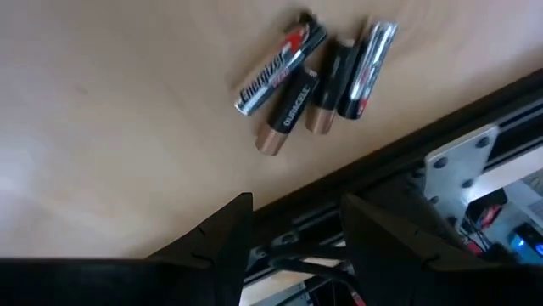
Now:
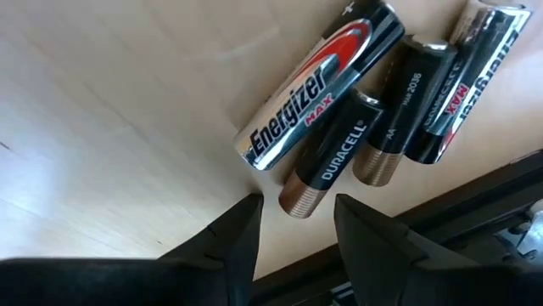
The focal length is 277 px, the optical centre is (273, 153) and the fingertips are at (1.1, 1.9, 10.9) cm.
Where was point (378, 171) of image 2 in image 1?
[321, 123]
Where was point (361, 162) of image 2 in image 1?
[310, 117]
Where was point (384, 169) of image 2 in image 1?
[325, 121]
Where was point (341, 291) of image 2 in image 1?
[300, 223]
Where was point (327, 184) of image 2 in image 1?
[287, 129]
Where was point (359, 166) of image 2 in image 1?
[309, 120]
